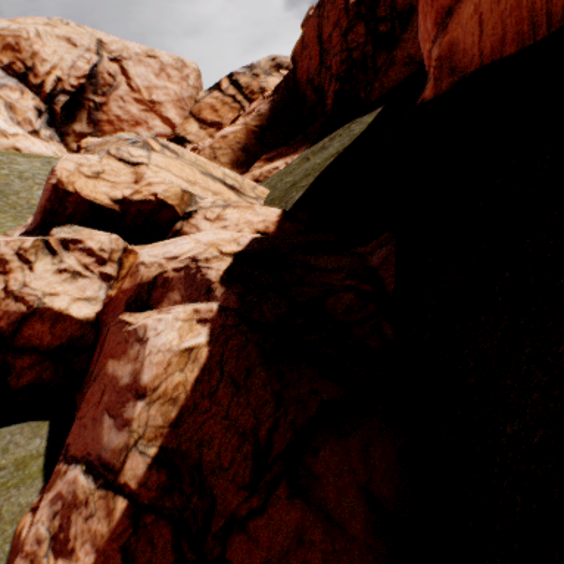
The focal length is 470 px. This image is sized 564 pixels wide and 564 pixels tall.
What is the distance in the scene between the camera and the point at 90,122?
54.7 meters

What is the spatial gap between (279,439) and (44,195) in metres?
12.2

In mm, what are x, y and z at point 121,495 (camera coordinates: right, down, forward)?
(-2724, 3542, 7988)

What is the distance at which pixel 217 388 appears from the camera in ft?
28.2

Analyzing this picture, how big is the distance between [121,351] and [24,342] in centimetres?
466

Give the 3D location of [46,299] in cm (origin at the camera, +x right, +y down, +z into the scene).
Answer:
(-684, 50, 1310)

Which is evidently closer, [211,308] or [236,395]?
[236,395]

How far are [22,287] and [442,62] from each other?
13876 millimetres

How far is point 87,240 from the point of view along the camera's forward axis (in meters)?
14.6

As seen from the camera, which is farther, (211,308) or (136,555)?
(211,308)

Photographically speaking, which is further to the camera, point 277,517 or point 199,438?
point 199,438

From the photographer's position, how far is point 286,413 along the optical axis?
8.37m

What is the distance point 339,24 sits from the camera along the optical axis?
1216 inches

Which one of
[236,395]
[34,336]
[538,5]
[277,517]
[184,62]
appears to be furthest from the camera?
[184,62]

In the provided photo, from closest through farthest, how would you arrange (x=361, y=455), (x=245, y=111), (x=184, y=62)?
1. (x=361, y=455)
2. (x=245, y=111)
3. (x=184, y=62)

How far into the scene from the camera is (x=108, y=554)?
25.0 ft

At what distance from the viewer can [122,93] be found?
56.6m

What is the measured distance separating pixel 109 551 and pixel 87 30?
65181mm

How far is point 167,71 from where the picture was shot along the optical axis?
199ft

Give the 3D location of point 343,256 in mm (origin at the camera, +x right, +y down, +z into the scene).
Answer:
(1422, -639, 11484)

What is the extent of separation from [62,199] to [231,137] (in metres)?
20.3

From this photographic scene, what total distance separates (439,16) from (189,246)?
10303 mm

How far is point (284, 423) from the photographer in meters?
8.31
